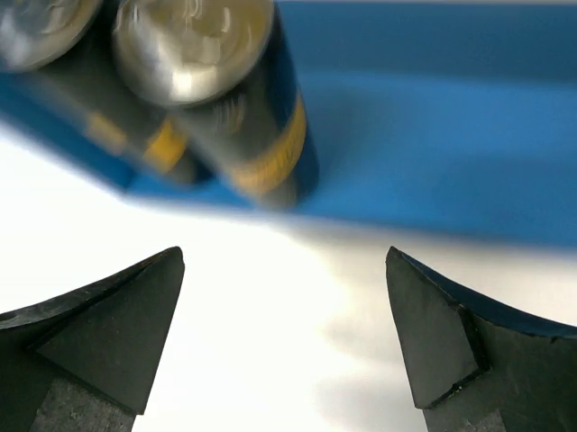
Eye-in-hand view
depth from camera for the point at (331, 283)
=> 9.4 in.
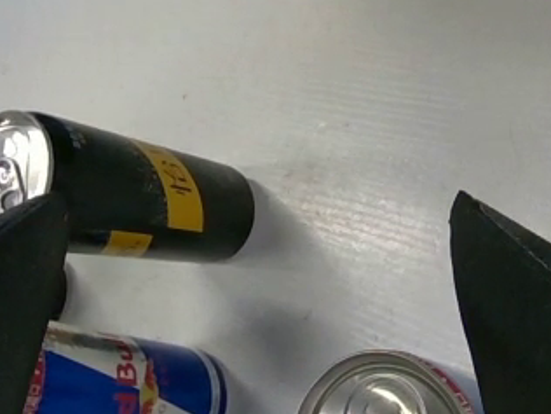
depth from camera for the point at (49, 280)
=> 5.6 in.
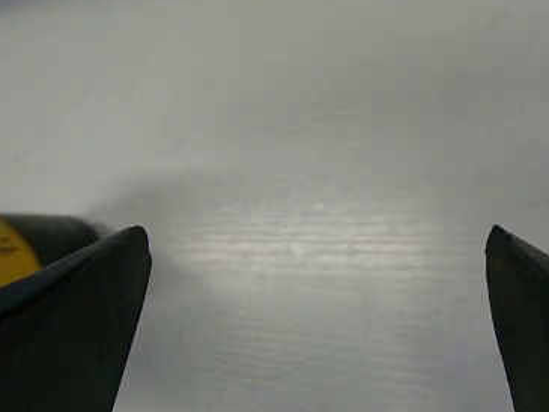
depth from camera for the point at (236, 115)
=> 12.7 in.
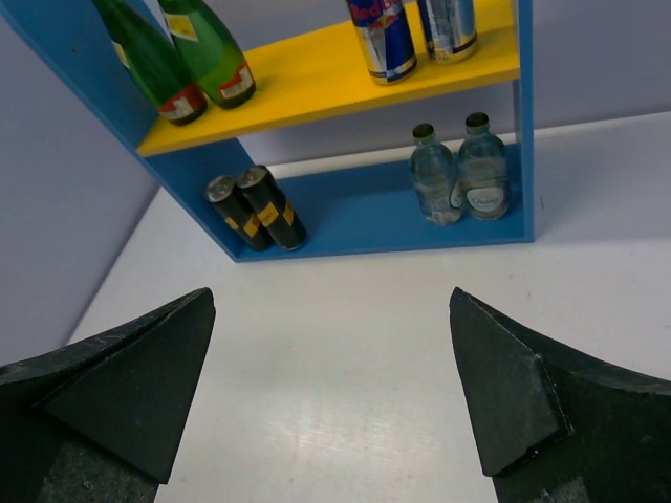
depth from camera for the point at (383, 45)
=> 15.8 in.
